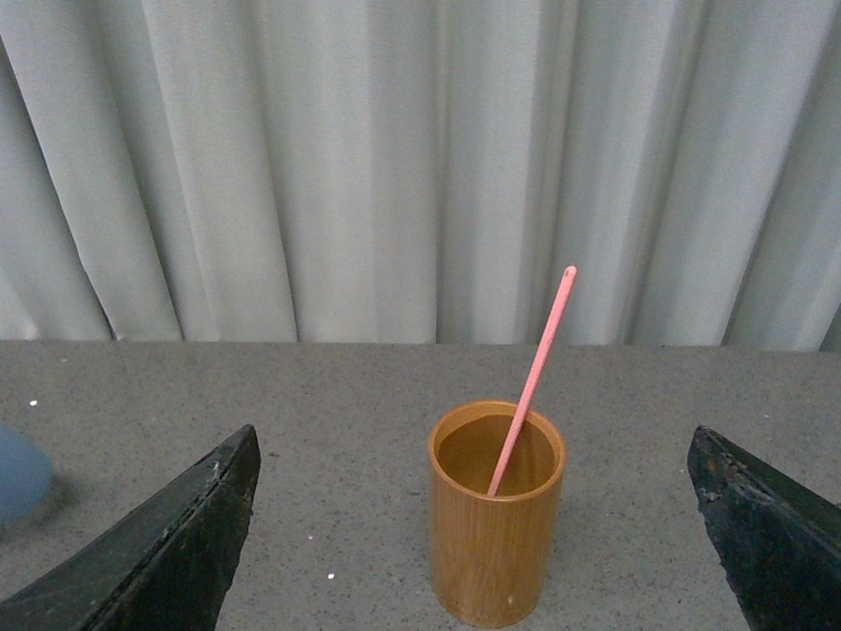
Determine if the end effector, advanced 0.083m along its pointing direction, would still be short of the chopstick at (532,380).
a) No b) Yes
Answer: b)
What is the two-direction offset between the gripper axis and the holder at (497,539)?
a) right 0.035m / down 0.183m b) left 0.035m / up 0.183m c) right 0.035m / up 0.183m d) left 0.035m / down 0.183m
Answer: a)
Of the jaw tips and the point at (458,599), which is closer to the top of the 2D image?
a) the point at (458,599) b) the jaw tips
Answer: b)
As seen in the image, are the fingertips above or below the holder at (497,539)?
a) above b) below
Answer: a)
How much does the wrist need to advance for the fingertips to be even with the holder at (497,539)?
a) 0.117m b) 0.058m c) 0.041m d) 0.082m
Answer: a)
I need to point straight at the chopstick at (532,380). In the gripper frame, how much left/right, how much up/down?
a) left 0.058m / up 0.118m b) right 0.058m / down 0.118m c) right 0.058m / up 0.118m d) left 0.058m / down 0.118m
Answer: b)
